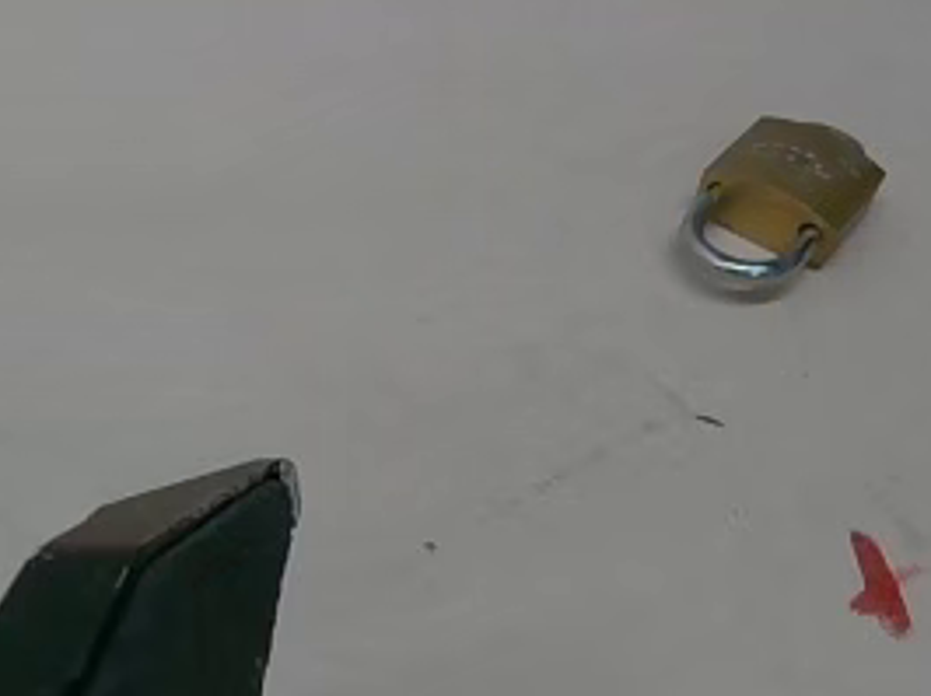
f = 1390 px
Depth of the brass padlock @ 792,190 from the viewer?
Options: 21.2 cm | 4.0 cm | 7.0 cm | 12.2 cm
21.2 cm
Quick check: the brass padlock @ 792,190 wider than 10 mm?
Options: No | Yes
Yes
